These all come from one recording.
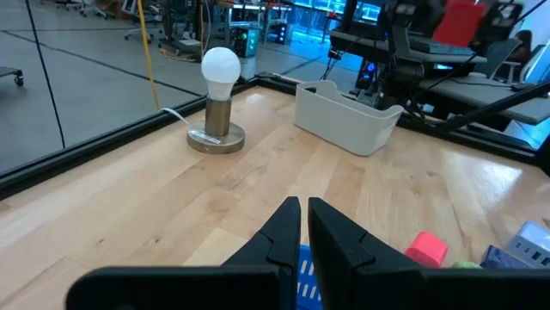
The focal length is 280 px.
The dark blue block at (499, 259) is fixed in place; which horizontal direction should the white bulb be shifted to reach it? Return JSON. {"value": "right"}
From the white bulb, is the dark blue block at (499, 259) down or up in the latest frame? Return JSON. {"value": "down"}
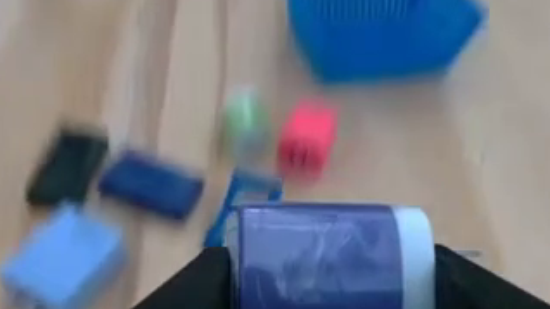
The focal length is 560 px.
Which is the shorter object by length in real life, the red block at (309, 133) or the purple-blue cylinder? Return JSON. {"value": "purple-blue cylinder"}
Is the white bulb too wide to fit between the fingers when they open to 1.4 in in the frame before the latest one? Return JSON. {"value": true}
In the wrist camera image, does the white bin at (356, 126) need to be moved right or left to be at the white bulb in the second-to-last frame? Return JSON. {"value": "left"}
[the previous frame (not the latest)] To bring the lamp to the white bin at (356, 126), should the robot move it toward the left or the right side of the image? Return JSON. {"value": "right"}
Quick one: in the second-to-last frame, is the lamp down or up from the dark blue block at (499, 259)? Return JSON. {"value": "up"}
